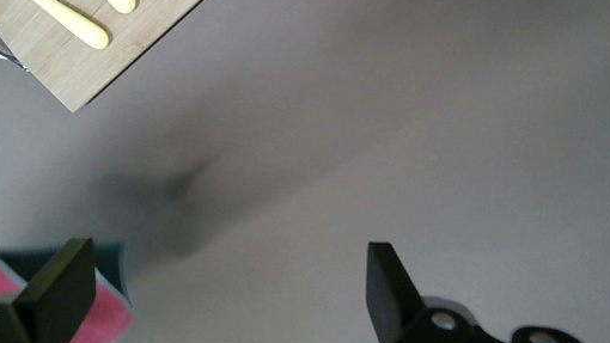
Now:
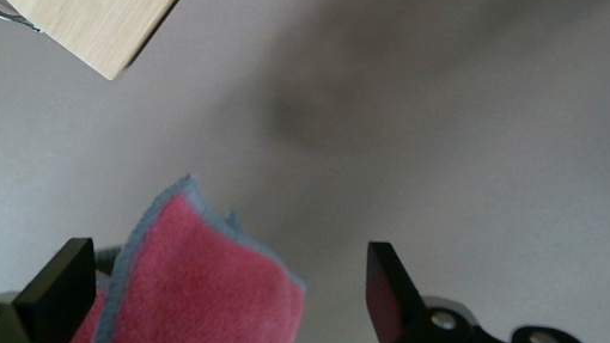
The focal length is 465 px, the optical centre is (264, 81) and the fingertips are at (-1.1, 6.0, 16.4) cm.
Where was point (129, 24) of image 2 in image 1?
[93, 77]
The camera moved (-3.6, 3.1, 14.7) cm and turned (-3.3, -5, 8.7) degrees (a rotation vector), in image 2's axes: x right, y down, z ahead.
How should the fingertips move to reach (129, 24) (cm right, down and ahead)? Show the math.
Match in image 1: (93, 77)
Lens distortion: small
Corrected for the turn = (93, 77) rotated by (3.3, 5, -8.7) degrees = (137, 73)
Shift in y = 73 - 24 = 49 px
Pixels from centre = 73 - 81 = -8 px
Depth = (focal length * move down - pixels from centre * move ahead) / shift = (465 * 3.1 - (-8) * 14.7) / 49 = (1441.5 - (-117.6)) / 49 = 1559.1 / 49 = 31.8 cm
Right of the camera = (x - centre x) * depth / focal length = (129 - 264) * 31.8 / 465 = -9.2 cm
Down from the camera = (y - centre y) * depth / focal length = (24 - 81) * 31.8 / 465 = -3.9 cm
From the fingertips = (right, down, depth) - fingertips = (-9.2, -3.9, 31.8) - (-1.1, 6.0, 16.4) = (-8.1, -9.9, 15.4) cm
Between the fingers? no
